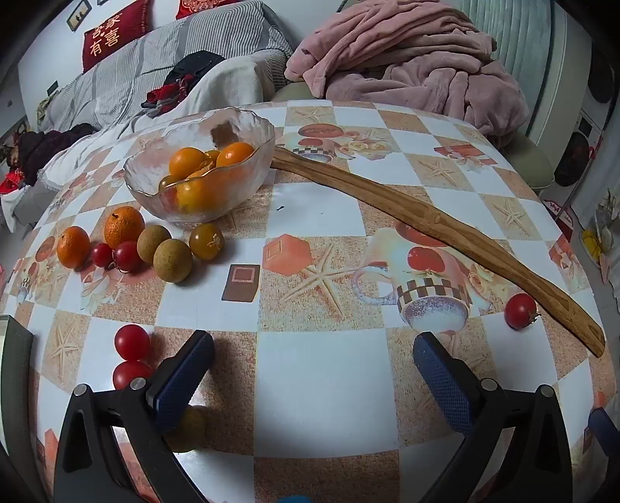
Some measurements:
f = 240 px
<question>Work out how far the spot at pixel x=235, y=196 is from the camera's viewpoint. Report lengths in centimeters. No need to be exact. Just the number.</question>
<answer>15</answer>
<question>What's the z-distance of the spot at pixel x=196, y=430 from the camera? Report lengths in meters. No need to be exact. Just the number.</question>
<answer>0.08</answer>
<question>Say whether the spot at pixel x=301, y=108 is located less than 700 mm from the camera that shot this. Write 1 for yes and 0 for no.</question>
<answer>1</answer>
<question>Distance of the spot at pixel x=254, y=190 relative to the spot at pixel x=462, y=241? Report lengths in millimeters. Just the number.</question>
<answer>152</answer>
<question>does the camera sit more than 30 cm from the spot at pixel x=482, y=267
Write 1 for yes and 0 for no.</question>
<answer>0</answer>
